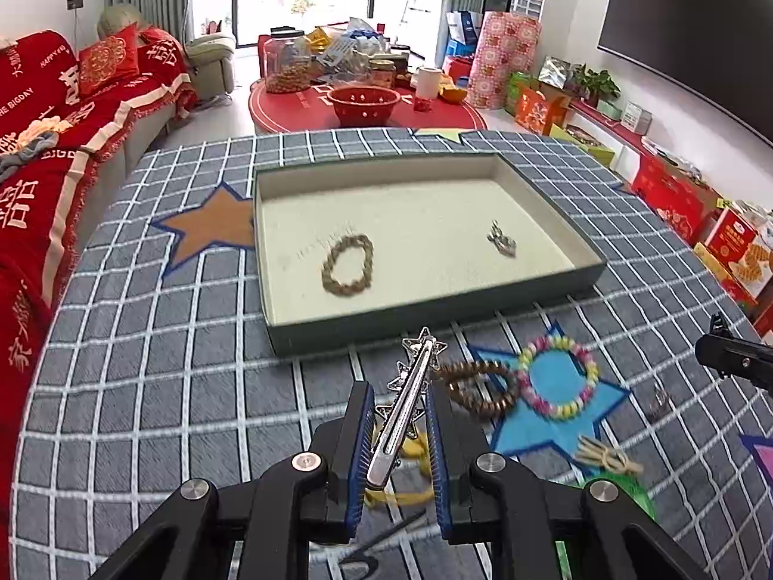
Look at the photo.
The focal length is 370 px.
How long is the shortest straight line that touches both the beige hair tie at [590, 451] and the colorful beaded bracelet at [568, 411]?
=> about 1.5 centimetres
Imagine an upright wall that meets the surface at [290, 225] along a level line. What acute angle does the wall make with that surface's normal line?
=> about 1 deg
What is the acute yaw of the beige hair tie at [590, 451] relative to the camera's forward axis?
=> about 63 deg
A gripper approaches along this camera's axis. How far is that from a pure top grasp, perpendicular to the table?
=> about 44 deg
